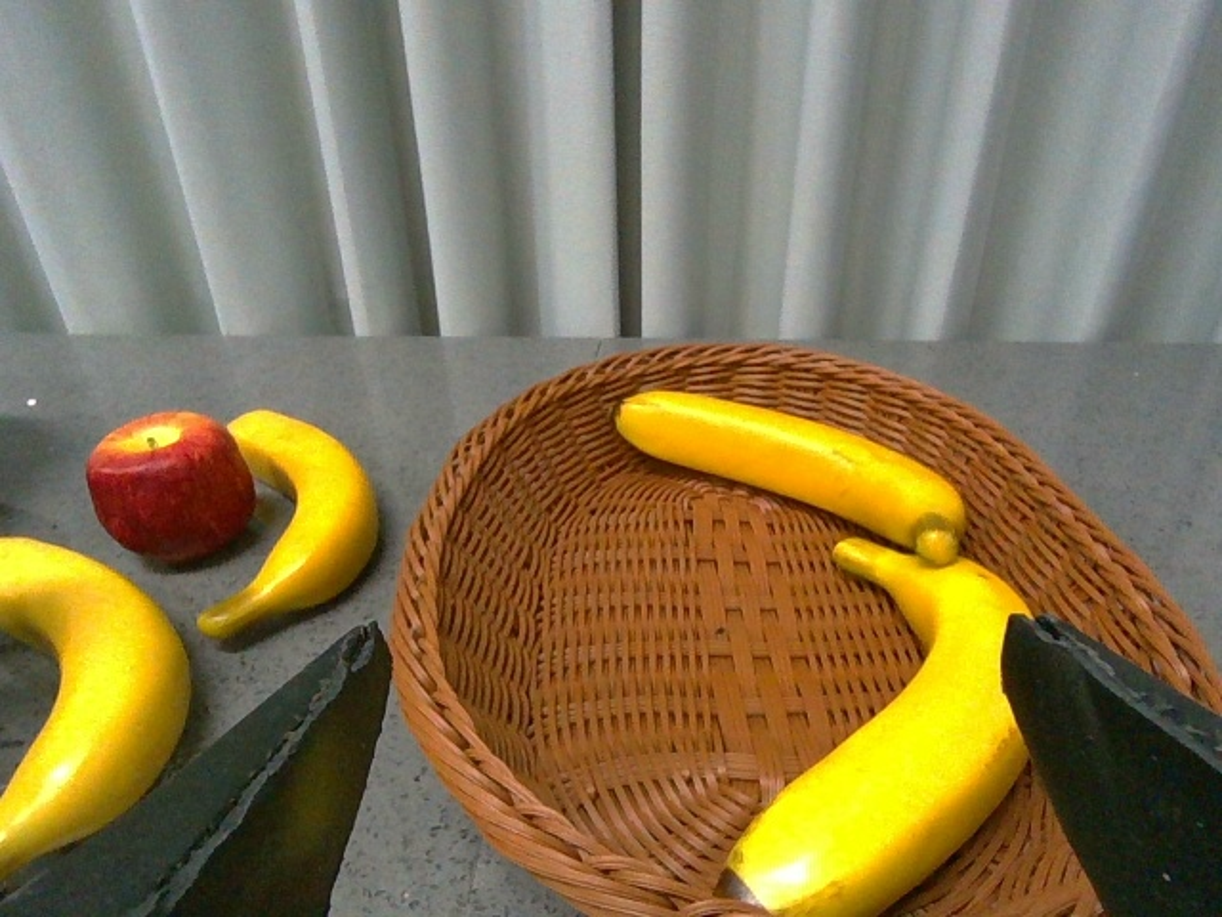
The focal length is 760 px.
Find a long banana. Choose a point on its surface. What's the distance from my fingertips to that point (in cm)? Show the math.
Where the fingertips would meet: pixel (671, 638), depth: about 10.0 cm
Long banana: pixel (842, 472), depth: about 35.6 cm
Forward = object depth - fingertip depth = 35.6 - 10.0 = 25.6 cm
Right of the fingertips: about 10.0 cm
Down from the fingertips: about -2.0 cm
Distance = sqrt(forward^2 + right^2 + down^2) = sqrt(25.6^2 + 10.0^2 + (-2.0)^2) = 27.6 cm
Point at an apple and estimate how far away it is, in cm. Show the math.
Location: (167, 476)
Edge pixels: (136, 418), (204, 555)
Size in pixels = sqrt((204 - 136)^2 + (555 - 418)^2) = 153 px
Real size: about 7.4 cm
Depth = focal length * real size / size in pixels = 760 * 7.4 / 153 = 36.8 cm
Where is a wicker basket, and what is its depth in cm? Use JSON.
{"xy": [634, 640], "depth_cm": 31.3}
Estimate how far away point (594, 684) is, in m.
0.292
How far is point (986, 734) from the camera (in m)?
0.225
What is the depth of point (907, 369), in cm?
57.7
